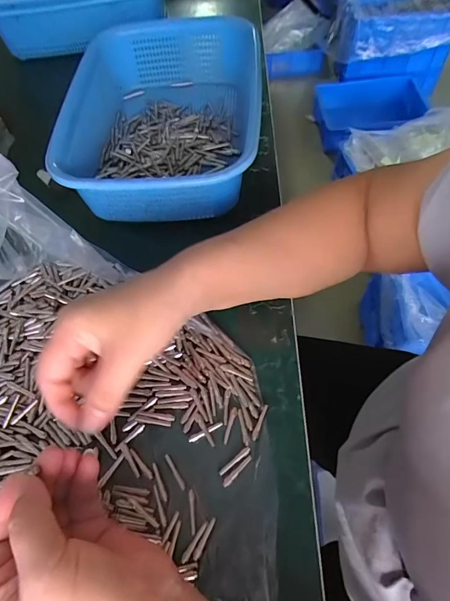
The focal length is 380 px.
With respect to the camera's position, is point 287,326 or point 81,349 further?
point 287,326

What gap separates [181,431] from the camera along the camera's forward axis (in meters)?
0.296

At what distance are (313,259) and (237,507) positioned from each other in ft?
0.662

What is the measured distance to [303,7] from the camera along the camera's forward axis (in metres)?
2.088

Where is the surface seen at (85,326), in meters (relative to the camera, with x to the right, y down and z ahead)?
(-0.089, 0.017, 0.241)

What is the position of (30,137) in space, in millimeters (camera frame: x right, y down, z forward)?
(-346, -287, 687)

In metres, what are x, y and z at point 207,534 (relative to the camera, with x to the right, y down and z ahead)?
(-0.013, 0.165, 0.258)

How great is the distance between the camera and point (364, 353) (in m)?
0.585

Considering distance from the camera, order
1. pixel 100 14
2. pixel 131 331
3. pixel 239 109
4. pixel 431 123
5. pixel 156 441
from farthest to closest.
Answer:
pixel 431 123
pixel 100 14
pixel 239 109
pixel 156 441
pixel 131 331

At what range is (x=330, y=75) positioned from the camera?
1.930 meters

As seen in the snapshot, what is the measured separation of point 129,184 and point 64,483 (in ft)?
0.816

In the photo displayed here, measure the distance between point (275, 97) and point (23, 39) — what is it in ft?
5.754

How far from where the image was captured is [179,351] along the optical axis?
0.332 meters

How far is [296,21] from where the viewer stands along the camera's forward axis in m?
2.051

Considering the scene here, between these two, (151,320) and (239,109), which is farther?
(239,109)

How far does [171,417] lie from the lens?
0.303m

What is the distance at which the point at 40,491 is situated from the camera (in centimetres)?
20.7

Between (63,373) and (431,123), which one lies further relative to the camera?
(431,123)

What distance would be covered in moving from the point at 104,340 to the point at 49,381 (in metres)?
0.047

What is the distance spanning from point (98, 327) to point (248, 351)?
13.9 centimetres

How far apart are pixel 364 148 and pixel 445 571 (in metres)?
1.288

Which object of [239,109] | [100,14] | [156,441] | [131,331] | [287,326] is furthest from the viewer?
[100,14]

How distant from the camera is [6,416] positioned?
0.308 meters
